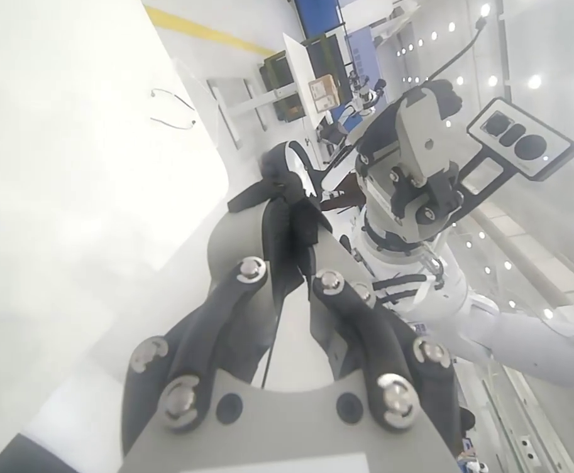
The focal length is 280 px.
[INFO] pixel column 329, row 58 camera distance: 106.6 in
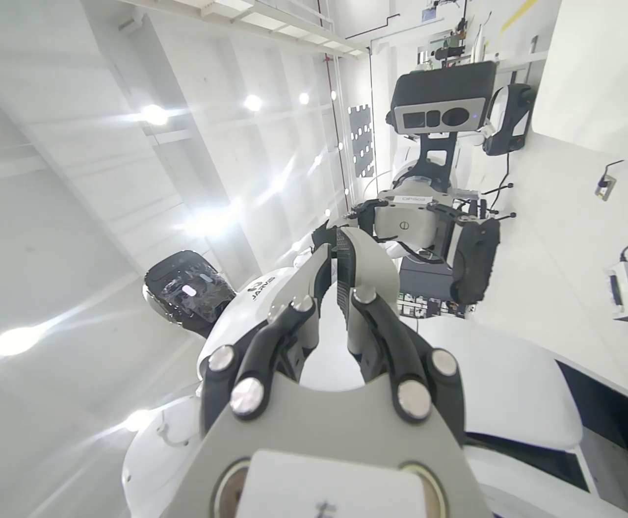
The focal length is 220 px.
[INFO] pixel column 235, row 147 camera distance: 173.5 in
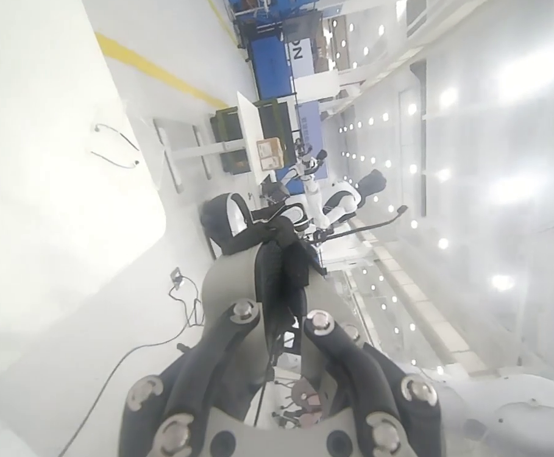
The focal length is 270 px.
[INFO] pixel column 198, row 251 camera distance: 84.8 in
